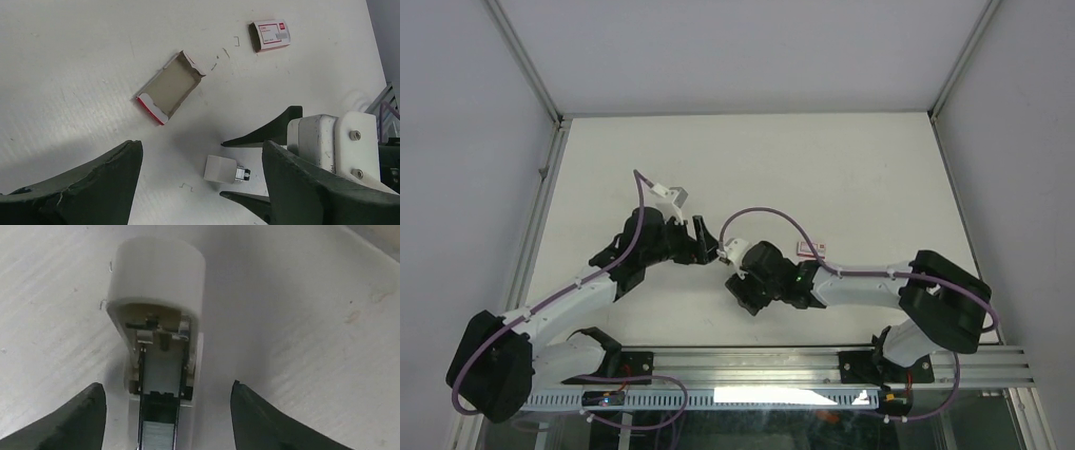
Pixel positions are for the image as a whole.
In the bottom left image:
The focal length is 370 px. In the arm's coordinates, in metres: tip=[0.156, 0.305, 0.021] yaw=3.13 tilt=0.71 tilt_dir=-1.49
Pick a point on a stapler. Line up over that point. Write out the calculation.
Stapler: at (157, 355)
Spot straight below the gripper: (168, 391)
Error right in the picture ≈ -0.002 m
Error up in the picture ≈ 0.018 m
Picture right, in the arm's axes = (cos(yaw), sin(yaw)) = (cos(3.13), sin(3.13)) = (-1.000, 0.012)
Picture up, in the arm's axes = (-sin(yaw), cos(yaw)) = (-0.012, -1.000)
Move = error right · picture right + error up · picture up = -0.002 · (-1.000, 0.012) + 0.018 · (-0.012, -1.000) = (0.002, -0.018) m
Target = tip + move = (0.156, 0.305) + (0.002, -0.018) = (0.158, 0.287) m
Length of the move = √(0.002² + (-0.018)²) = 0.018 m
Already lined up (within 0.02 m)? 0.018 < 0.02, so yes
